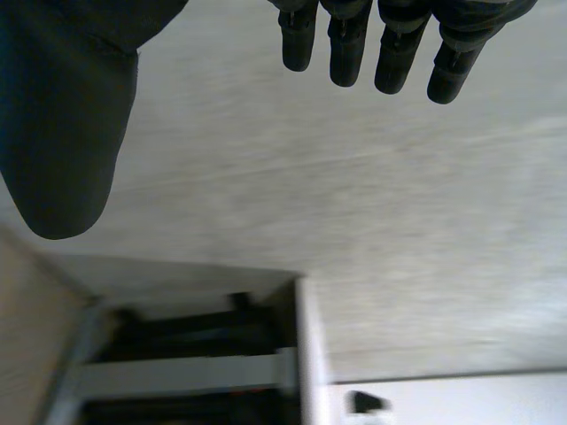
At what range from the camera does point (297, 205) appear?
2.926 feet

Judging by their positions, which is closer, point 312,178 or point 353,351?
point 312,178

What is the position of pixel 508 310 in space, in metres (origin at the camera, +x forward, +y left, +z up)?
(1.298, -0.855, -0.378)

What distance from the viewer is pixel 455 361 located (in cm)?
167.5

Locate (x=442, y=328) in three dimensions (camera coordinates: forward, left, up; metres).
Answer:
(1.416, -0.662, -0.488)

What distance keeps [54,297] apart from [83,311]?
13.6 centimetres

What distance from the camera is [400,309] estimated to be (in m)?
1.30

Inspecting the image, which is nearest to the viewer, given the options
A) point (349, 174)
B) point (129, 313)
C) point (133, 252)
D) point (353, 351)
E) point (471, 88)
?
point (471, 88)

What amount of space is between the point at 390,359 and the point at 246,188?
127.1 centimetres

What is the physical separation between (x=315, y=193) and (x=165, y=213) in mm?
397

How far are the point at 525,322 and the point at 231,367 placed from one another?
1.18 meters

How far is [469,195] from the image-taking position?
86.0 centimetres

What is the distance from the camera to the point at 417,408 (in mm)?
1718

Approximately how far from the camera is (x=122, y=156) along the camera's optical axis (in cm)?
78.1

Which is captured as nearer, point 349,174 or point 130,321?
point 349,174

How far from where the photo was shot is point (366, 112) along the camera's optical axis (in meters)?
0.70

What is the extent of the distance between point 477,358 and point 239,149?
1588mm

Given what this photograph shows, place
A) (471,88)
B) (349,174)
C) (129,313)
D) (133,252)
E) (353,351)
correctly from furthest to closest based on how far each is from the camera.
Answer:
(353,351) > (129,313) > (133,252) > (349,174) > (471,88)

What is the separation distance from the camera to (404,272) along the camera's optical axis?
1.11 metres

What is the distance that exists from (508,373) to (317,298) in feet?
4.13

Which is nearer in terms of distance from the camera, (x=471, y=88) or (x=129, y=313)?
(x=471, y=88)

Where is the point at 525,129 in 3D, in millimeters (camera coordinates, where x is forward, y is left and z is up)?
(720, -512, 167)

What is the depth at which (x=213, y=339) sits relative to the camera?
1.23m
